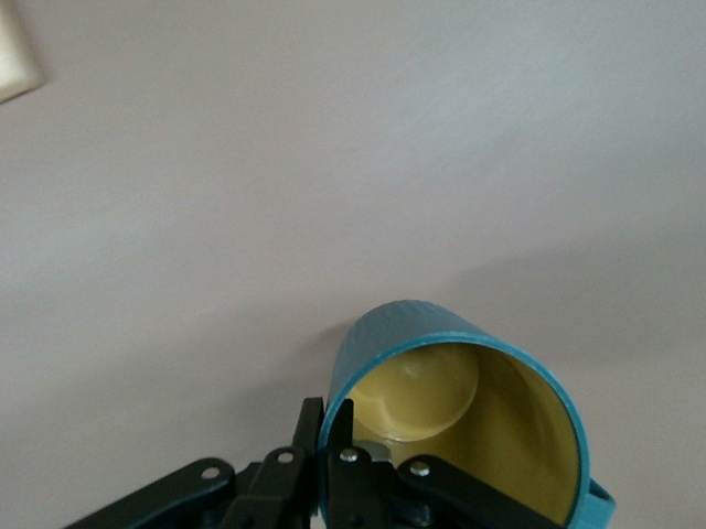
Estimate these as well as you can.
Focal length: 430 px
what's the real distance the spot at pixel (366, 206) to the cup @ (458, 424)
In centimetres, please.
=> 15.7 centimetres
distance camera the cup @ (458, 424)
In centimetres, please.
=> 19.9 centimetres
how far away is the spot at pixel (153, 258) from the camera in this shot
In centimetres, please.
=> 30.5 centimetres
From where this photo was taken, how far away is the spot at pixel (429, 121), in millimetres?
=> 290 millimetres
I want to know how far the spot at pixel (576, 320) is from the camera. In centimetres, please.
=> 30.1 centimetres
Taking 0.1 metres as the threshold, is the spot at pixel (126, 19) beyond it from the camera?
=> yes
